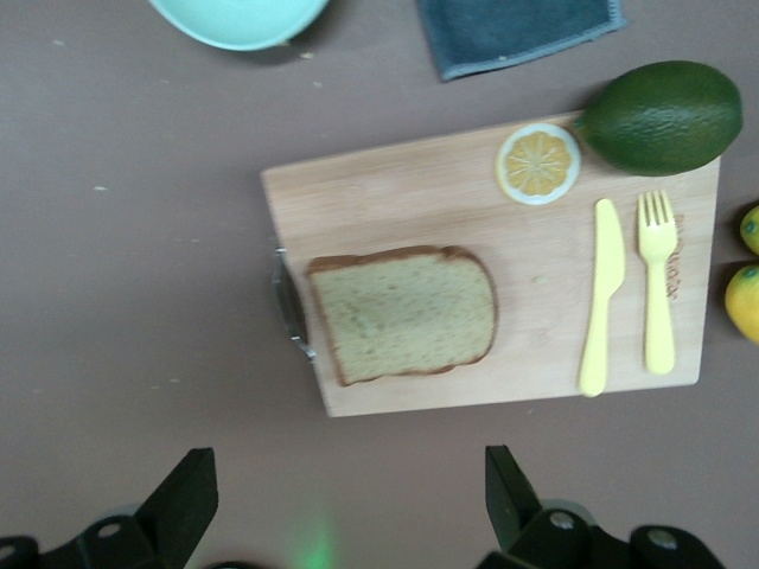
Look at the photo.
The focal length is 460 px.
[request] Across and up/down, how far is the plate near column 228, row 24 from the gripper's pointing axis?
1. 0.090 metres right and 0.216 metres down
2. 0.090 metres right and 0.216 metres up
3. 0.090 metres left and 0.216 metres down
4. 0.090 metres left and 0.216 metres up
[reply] 4.
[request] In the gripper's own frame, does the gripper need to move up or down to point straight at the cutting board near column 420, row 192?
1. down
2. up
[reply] 2.
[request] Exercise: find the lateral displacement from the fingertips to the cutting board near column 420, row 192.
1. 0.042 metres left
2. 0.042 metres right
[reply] 2.
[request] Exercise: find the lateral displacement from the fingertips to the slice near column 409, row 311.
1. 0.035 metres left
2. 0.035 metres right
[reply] 2.
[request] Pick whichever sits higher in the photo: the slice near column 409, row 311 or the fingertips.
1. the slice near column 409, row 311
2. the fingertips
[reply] 1.
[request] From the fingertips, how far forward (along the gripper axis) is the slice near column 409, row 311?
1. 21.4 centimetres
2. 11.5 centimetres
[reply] 1.
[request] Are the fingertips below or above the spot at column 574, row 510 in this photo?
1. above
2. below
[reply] 1.
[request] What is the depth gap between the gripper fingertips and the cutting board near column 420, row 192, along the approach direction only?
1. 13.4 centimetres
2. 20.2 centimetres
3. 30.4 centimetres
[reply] 2.
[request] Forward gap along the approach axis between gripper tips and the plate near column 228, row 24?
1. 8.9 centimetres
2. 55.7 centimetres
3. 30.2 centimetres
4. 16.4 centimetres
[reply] 4.
